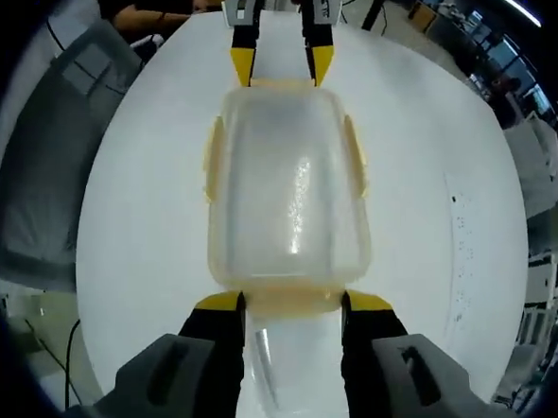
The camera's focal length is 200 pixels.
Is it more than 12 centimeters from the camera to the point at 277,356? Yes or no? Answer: Yes
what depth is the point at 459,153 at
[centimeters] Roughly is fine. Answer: Approximately 27 centimeters
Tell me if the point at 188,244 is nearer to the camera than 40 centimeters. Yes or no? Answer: Yes
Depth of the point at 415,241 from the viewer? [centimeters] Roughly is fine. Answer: Approximately 22 centimeters
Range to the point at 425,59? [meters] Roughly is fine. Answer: Approximately 0.37 meters
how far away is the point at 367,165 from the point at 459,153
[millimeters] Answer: Approximately 262 millimeters
